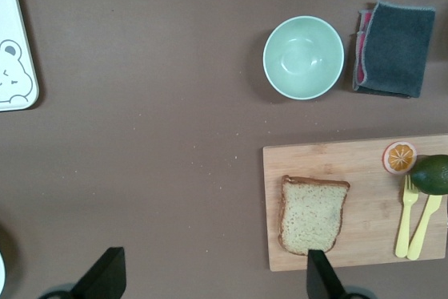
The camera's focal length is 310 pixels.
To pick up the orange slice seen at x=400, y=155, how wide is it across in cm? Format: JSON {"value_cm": 5.5}
